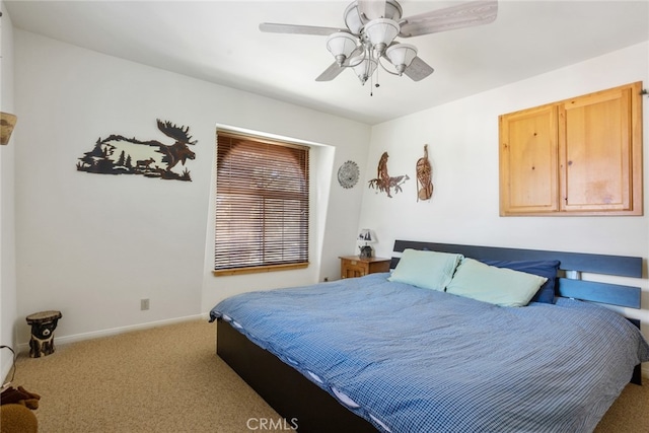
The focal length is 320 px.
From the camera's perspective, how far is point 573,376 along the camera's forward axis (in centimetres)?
148

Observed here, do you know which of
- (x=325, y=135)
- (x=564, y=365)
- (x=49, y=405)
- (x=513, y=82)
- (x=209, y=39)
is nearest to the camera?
(x=564, y=365)

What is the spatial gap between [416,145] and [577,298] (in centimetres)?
239

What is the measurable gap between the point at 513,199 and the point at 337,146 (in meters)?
2.29

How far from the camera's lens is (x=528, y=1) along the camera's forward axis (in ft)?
6.74

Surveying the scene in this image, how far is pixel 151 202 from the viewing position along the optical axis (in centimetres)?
320

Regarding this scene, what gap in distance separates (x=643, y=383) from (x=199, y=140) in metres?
4.39

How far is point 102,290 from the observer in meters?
3.00

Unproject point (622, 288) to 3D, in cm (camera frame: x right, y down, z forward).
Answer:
(235, 57, 252)

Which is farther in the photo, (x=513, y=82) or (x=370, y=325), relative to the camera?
(x=513, y=82)

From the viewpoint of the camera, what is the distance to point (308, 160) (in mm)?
4688

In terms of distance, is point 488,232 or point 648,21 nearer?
point 648,21

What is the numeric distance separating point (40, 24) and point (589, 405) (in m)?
4.18

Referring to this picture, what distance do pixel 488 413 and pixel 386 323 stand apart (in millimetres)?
983

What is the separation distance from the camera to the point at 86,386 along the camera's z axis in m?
2.18

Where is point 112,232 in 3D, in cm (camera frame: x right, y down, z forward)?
(-201, 15, 302)

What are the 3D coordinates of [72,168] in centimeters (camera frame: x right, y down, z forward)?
(-221, -42, 279)

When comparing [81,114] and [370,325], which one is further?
[81,114]

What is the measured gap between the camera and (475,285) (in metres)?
2.84

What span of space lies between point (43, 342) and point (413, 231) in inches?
153

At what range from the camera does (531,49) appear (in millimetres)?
2609

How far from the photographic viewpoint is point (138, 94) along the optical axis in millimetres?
3049

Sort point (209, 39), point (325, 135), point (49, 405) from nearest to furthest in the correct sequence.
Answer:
point (49, 405) < point (209, 39) < point (325, 135)
